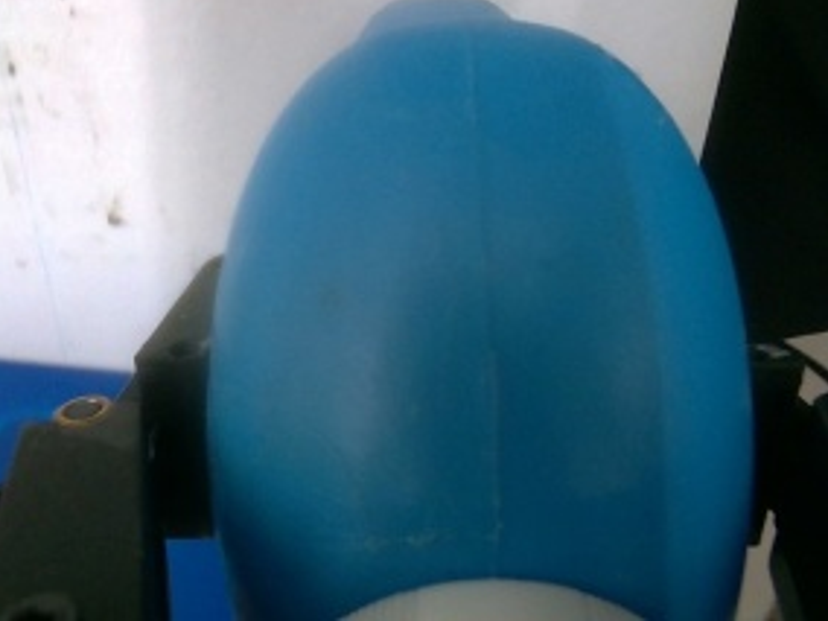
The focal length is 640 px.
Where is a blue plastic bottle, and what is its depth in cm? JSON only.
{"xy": [482, 395], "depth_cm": 6.2}
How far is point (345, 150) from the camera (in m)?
0.070
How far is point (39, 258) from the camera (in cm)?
30.7
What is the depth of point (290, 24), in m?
0.253
